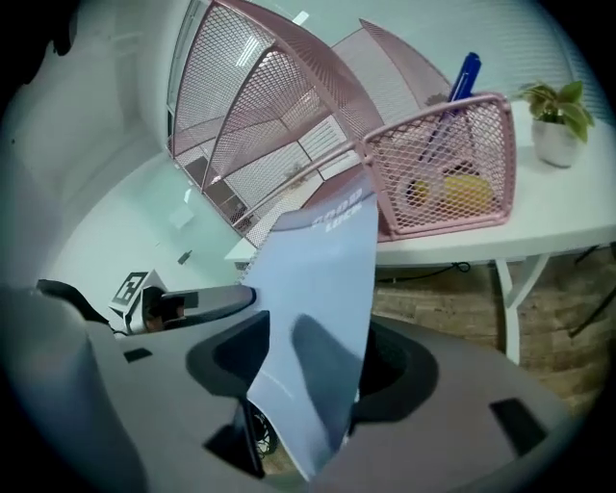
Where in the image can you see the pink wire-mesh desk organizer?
(279, 116)

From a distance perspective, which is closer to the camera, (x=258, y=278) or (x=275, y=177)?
(x=258, y=278)

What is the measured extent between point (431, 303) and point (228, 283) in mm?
2164

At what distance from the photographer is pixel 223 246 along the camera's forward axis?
184.0 cm

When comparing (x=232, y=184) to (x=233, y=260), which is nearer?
(x=233, y=260)

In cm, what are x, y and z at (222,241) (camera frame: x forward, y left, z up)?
(183.6, 118.5, 3.6)

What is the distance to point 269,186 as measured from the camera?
1.017 m

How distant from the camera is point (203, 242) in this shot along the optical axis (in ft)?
5.438

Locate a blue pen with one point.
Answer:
(464, 77)

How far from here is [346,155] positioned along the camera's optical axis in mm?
607

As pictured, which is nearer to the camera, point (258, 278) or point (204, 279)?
point (258, 278)

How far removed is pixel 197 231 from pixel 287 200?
5.420ft

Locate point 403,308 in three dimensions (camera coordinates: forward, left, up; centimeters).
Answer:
(69.8, -53.4, -36.6)

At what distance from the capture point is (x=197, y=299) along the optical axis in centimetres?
11.9

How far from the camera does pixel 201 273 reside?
1.604m

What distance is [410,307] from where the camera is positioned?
0.676 meters

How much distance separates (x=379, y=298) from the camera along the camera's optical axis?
84.1cm

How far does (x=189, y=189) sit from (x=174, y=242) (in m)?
0.731

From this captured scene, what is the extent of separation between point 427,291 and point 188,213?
248.9cm
